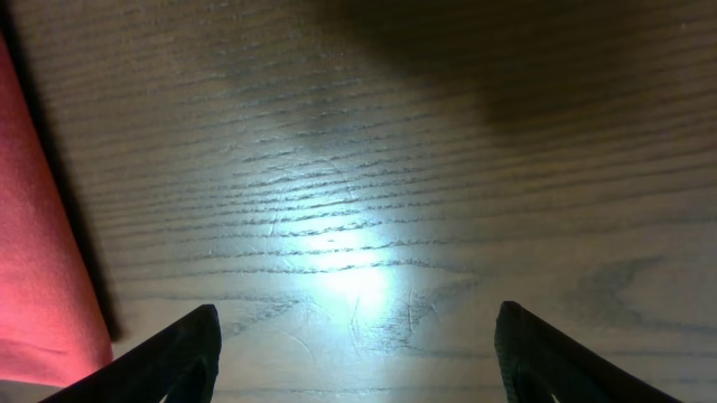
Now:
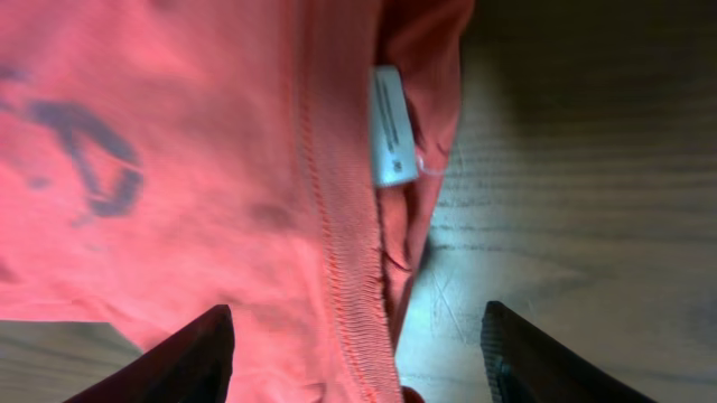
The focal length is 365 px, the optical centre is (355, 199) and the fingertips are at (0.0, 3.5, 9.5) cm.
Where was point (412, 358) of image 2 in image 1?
[341, 374]
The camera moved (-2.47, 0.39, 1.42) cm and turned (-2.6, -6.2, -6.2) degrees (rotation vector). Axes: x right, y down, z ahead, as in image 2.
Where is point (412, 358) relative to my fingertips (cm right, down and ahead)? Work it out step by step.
In image 1: (341, 374)
Lens distortion: small
Corrected for the turn = (341, 374) rotated by (2.6, 6.2, 6.2) degrees = (363, 354)
Parallax in x = 363 − 412 = -49 px
Pixels from centre = 363 − 355 = 8 px
Depth = (focal length × move right − pixels from centre × move ahead) / parallax = (365 × (-2.47) − 8 × 1.42) / (-49) = (-901.55 − 11.36) / (-49) = -912.91 / (-49) = 18.6 cm
Right of the camera = (x − centre x) × depth / focal length = (412 − 355) × 18.6 / 365 = 2.9 cm
Down from the camera = (y − centre y) × depth / focal length = (358 − 199) × 18.6 / 365 = 8.1 cm
From the fingertips = (right, down, depth) − fingertips = (2.9, 8.1, 18.6) − (0.0, 3.5, 9.5) = (2.9, 4.6, 9.1) cm
Between the fingers? no
